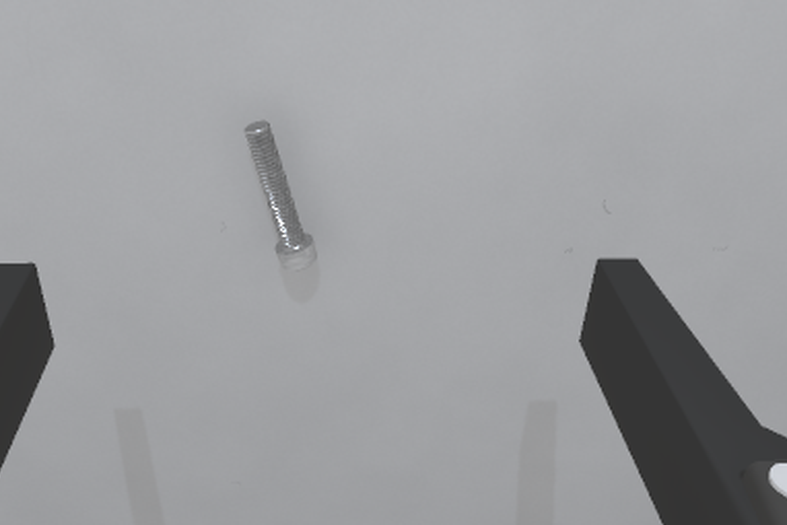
Prompt: Report the bolt at pixel (x=279, y=200)'s offset above or below the gripper's aim line in the gripper's frame. In inches, please.
Response: 0.1 inches up.

Prompt: How much more forward travel do the fingers need to be level with the bolt at pixel (x=279, y=200)?
[A] 1.1 inches [B] 0.6 inches
Response: A

Prompt: from the fingertips, is the surface at (x=106, y=369) under 6 inches away
[A] Yes [B] No
Response: A

Prompt: How far left or right should I steer the arm to line up with the bolt at pixel (x=279, y=200), in inches?
Response: 0.3 inches to the left.

